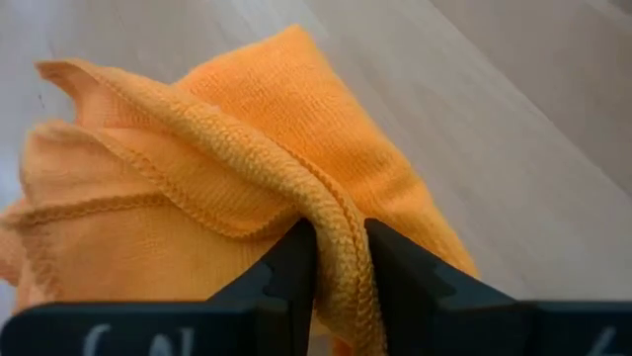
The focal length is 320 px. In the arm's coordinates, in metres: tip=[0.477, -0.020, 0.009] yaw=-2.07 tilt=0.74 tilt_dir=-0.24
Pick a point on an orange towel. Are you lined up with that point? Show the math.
Orange towel: pixel (335, 212)
Going straight down, the gripper lands at: (348, 232)
Offset right in the picture ≈ -0.001 m
Offset up in the picture ≈ 0.003 m
Picture right, in the arm's axes = (cos(yaw), sin(yaw)) = (cos(-2.07), sin(-2.07)) = (-0.479, -0.878)
Picture up, in the arm's axes = (-sin(yaw), cos(yaw)) = (0.878, -0.479)
Move = offset right * picture right + offset up * picture up = -0.001 * (-0.479, -0.878) + 0.003 * (0.878, -0.479) = (0.003, -0.001) m
Target = tip + move = (0.477, -0.020) + (0.003, -0.001) = (0.480, -0.021) m
Distance to move = sqrt(0.003^2 + (-0.001)^2) = 0.003 m
Lined up (within 0.02 m)? 0.003 < 0.02, so yes
